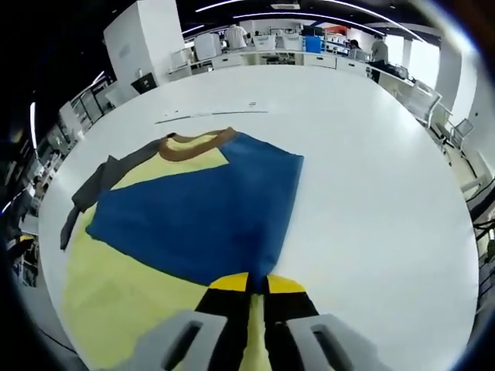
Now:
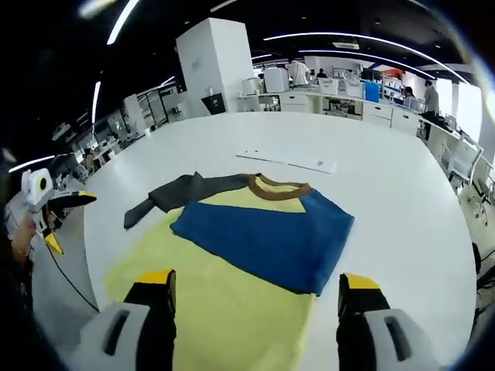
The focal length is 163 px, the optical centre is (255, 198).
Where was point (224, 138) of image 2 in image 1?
[145, 112]
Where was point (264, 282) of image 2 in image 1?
[181, 284]
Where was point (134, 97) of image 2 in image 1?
[69, 104]
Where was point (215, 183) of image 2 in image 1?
[127, 162]
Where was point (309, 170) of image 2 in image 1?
[238, 114]
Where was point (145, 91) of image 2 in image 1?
[78, 95]
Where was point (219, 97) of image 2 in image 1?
[149, 76]
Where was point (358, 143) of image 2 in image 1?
[298, 82]
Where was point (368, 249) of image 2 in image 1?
[337, 198]
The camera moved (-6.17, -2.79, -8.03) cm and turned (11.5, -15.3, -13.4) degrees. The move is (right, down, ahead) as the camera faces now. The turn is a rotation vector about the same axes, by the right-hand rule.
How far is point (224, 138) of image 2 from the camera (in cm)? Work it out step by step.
Match in image 1: (145, 112)
Lens distortion: too large to triangulate
Estimated depth: about 65.8 cm
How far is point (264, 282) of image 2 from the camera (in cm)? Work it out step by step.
Match in image 1: (181, 284)
Lens distortion: too large to triangulate
Estimated depth: about 19.4 cm
